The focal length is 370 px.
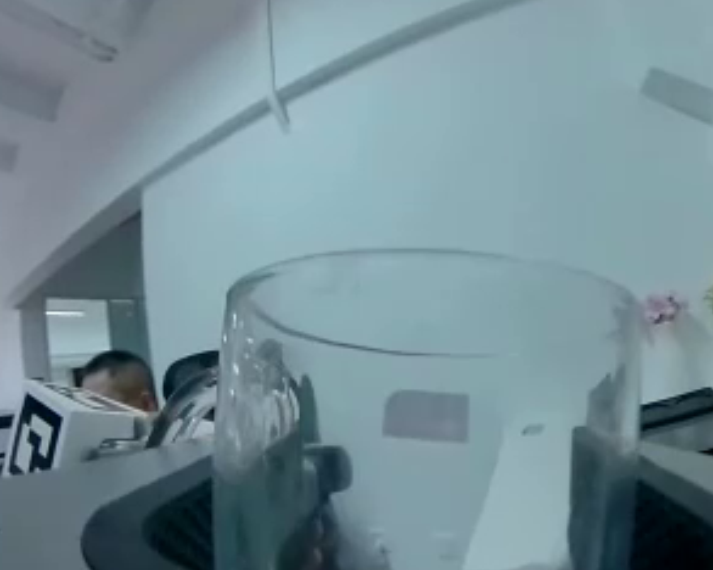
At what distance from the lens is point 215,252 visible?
1559 millimetres

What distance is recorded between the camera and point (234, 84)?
149.9 cm

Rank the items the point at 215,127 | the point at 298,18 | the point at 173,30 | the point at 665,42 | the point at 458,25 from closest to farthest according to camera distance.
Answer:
1. the point at 665,42
2. the point at 458,25
3. the point at 298,18
4. the point at 215,127
5. the point at 173,30

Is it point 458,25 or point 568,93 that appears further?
point 458,25

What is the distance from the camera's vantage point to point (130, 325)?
4.59m

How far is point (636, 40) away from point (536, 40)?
33.5 cm

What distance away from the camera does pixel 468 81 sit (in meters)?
1.04

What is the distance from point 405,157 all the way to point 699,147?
899 millimetres

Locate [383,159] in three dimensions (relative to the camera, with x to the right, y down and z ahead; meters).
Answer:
(0.081, -0.417, 1.178)

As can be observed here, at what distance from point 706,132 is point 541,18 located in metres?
0.65

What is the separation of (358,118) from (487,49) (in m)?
0.51

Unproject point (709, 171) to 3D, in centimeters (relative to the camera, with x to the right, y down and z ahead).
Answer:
(94.0, -29.3, 67.7)

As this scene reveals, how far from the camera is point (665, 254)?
749 millimetres

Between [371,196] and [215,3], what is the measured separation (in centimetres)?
154.4

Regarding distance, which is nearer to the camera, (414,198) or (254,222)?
(414,198)

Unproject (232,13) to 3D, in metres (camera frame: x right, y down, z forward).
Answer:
(-0.683, -1.332, 1.571)

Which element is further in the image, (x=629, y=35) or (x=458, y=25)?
(x=458, y=25)

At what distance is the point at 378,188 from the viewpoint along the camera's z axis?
46.57 inches

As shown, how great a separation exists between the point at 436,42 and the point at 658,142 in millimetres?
806

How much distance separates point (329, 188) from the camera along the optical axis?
1278 mm

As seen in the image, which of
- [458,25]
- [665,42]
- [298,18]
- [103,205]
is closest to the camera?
[665,42]

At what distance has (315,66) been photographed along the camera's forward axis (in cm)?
127.4

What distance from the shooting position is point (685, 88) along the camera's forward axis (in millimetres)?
624
